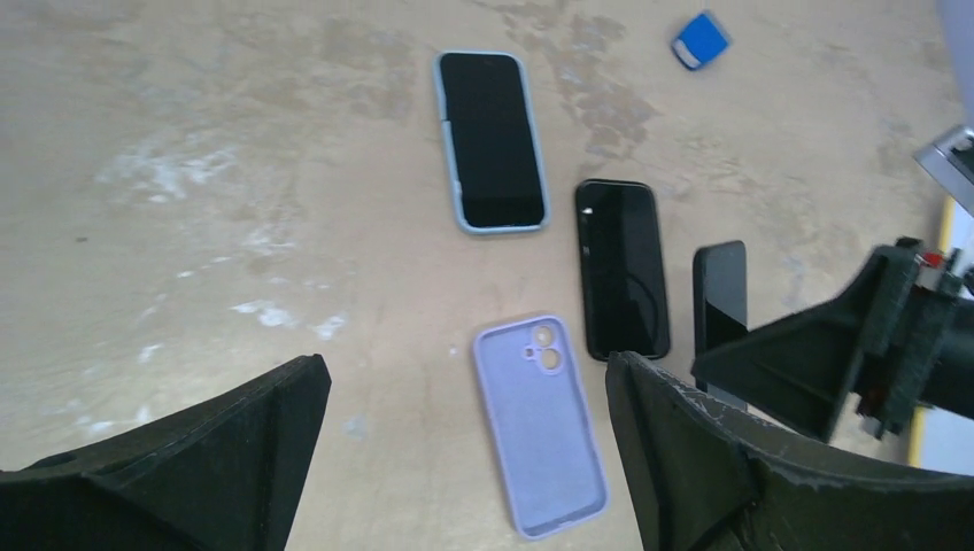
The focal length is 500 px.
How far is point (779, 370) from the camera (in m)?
0.267
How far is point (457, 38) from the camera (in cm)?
41.0
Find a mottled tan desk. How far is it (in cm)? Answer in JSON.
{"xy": [174, 172], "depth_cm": 32.3}
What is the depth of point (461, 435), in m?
0.350
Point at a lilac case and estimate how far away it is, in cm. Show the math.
Pixel: (540, 428)
Edges: (494, 438), (587, 415)
Span in the image = sqrt((587 - 494)^2 + (438 - 415)^2) = 96 px
Real span ≈ 7.6 cm
Distance from the camera = focal length * real span / span in the image = 500 * 7.6 / 96 = 39.6 cm
